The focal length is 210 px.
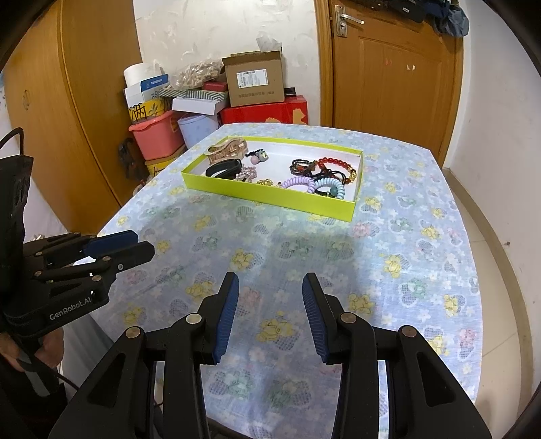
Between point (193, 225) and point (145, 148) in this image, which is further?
point (145, 148)

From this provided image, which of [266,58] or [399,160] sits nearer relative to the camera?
[399,160]

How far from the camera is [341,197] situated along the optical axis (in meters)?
0.255

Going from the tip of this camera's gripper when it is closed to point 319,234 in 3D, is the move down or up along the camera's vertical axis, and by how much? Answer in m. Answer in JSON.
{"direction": "up", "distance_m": 0.028}

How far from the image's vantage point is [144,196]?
0.343 meters

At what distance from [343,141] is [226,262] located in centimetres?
36.5

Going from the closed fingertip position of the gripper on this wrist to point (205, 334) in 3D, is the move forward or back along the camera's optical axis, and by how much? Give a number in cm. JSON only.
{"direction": "back", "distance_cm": 5.9}

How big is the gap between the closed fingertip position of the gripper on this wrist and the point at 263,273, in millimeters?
81

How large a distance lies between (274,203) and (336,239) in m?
0.097

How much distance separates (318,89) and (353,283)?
1.013 m

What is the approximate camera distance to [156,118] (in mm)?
736

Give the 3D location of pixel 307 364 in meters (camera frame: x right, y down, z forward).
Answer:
(0.032, 0.113, 0.142)

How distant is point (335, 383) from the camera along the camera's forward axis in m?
0.126

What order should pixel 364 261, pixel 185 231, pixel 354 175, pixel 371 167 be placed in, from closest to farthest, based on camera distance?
1. pixel 364 261
2. pixel 185 231
3. pixel 354 175
4. pixel 371 167

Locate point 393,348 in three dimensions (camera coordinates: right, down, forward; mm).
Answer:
(49, 48, 60)

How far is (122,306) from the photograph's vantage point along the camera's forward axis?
0.611ft

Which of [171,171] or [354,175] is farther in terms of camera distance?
[171,171]

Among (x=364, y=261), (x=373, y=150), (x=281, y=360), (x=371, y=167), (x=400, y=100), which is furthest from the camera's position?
(x=400, y=100)

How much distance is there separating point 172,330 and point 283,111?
937 mm

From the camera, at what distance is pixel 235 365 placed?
14.6 centimetres

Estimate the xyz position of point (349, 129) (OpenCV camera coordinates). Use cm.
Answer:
(42.5, -51.6, 95.6)

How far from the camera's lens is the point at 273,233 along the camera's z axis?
0.809ft

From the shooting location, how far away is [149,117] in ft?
2.406

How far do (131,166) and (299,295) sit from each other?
97.8 centimetres

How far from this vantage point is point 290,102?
2.610 ft

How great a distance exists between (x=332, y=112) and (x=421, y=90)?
0.562 m

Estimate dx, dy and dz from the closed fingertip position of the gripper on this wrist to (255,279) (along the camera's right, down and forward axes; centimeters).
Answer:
(-1.5, 1.6, 7.6)
